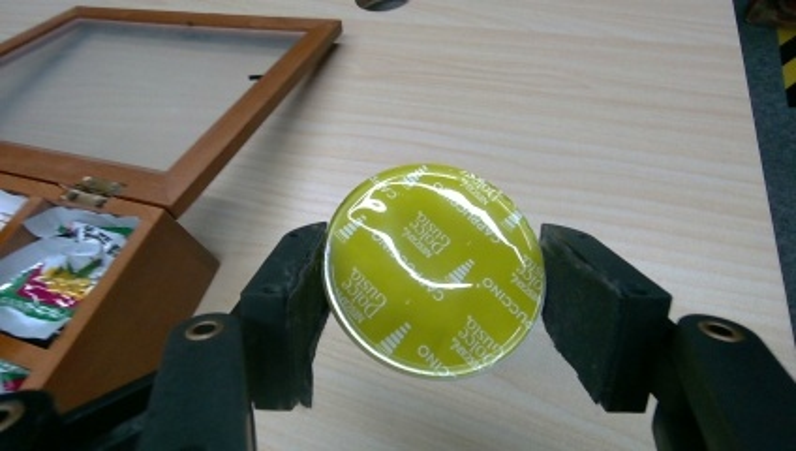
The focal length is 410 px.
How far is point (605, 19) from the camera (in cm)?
28.4
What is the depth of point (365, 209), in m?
0.087
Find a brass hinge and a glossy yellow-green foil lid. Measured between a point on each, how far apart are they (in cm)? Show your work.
Brass hinge: pixel (92, 190), depth: about 18.4 cm
Glossy yellow-green foil lid: pixel (434, 267), depth: about 8.4 cm
Gap in the image plane: about 14.8 cm
Depth gap = 18.4 - 8.4 = 10.0 cm
Straight-line distance = sqrt(gap in the image plane^2 + depth gap^2) = sqrt(14.8^2 + 10.0^2) = 17.9 cm
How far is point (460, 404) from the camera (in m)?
0.164
